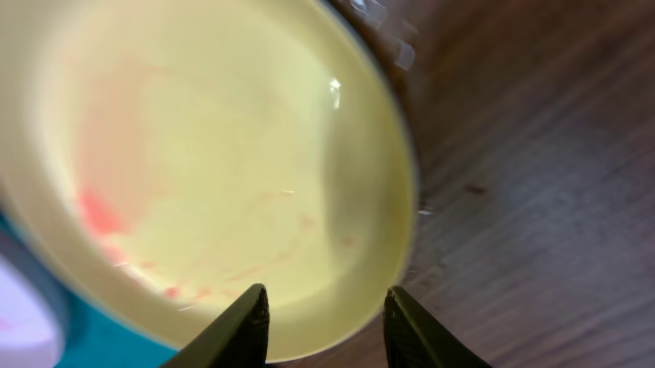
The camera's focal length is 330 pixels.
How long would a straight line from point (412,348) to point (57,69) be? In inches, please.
6.7 in.

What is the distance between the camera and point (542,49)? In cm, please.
10.2 cm.

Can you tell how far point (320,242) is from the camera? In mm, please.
147 mm.

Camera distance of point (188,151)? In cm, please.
14.3 cm.

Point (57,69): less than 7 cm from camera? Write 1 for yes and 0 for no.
0

